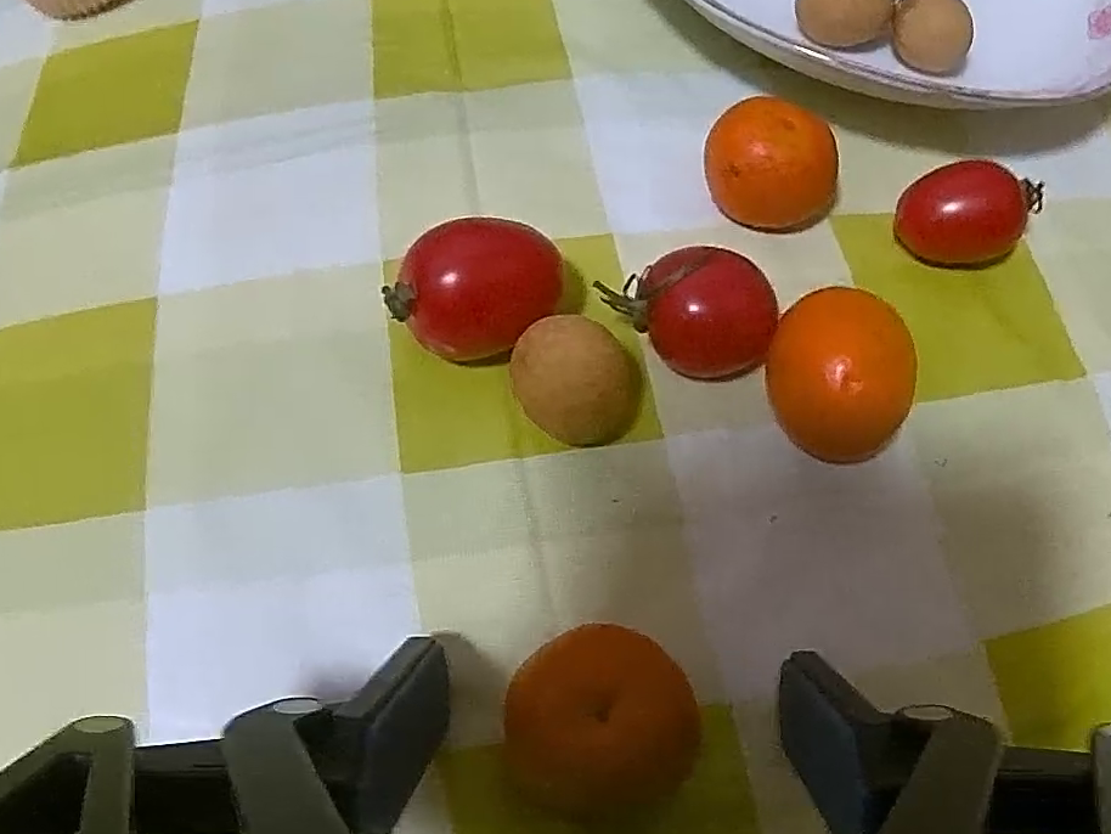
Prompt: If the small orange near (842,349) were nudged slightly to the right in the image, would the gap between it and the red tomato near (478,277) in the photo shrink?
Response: no

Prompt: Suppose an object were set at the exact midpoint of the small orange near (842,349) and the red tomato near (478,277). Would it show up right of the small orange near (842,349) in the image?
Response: no

